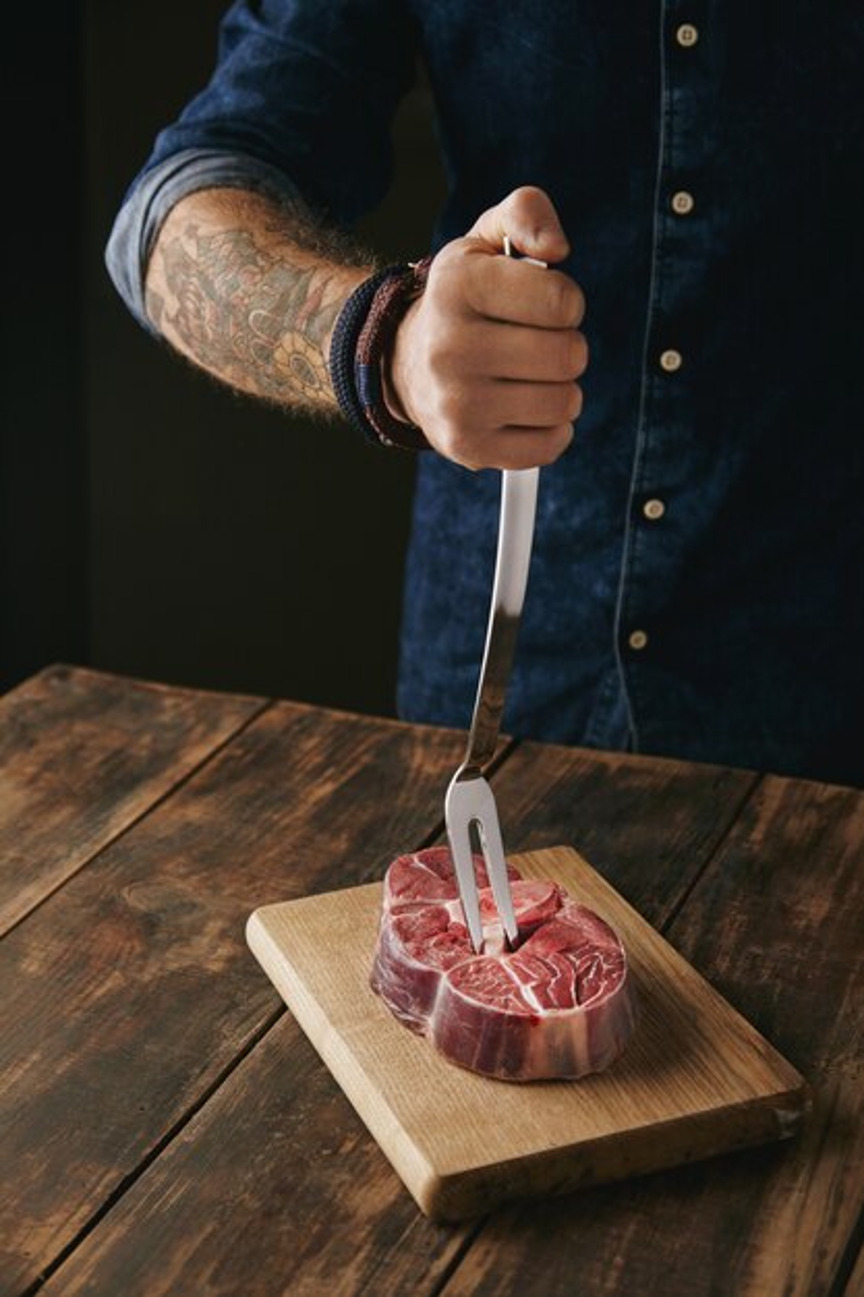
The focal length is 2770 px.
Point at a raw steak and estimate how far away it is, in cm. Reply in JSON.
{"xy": [500, 983], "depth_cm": 110.7}
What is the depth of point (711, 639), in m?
1.52
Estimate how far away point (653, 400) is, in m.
1.48
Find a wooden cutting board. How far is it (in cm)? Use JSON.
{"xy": [533, 1121], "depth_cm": 105.5}
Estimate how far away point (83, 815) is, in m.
1.30
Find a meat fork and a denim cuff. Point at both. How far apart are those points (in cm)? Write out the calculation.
Meat fork: at (487, 709), depth ~ 114.0 cm
Denim cuff: at (166, 197), depth ~ 142.7 cm
Difference across the image ~ 30.3 cm
Depth difference = 142.7 - 114.0 = 28.7 cm
Distance = sqrt(difference across the image**2 + depth difference**2) = sqrt(30.3**2 + 28.7**2) = 41.7 cm
